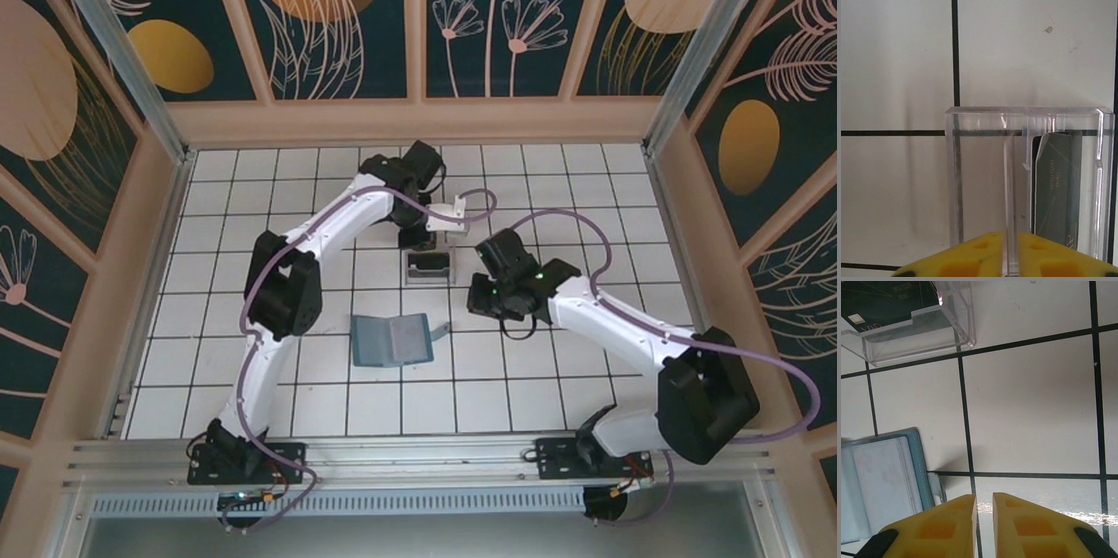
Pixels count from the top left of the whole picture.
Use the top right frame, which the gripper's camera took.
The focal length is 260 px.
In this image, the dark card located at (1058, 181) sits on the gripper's right.
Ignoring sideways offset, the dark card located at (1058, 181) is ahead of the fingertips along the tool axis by 42 mm.
